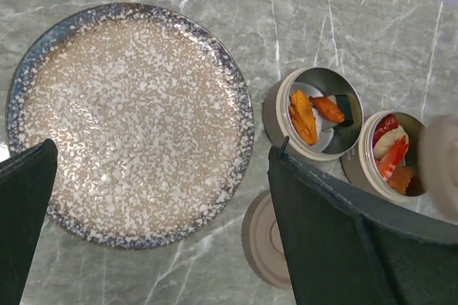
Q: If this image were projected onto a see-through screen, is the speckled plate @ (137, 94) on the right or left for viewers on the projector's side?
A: left
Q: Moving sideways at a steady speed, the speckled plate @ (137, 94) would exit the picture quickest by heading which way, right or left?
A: left
